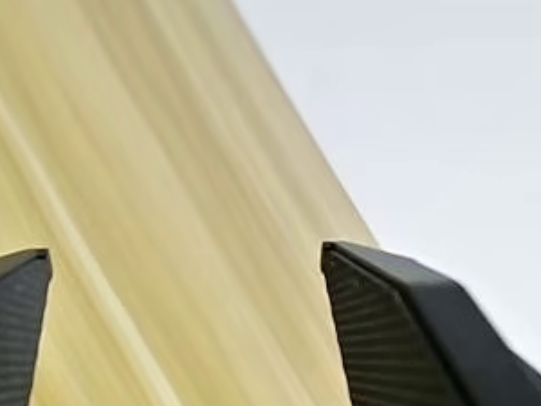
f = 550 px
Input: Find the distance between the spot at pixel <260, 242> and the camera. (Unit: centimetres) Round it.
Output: Looks like 43 centimetres.
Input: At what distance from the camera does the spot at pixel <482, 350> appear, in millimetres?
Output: Around 66 millimetres.
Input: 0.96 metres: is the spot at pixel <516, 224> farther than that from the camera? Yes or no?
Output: No
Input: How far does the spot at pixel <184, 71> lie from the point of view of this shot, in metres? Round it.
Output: Maybe 0.45 metres.
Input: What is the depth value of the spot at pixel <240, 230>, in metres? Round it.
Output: Looks like 0.41 metres.
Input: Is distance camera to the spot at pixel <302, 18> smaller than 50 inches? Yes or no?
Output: Yes
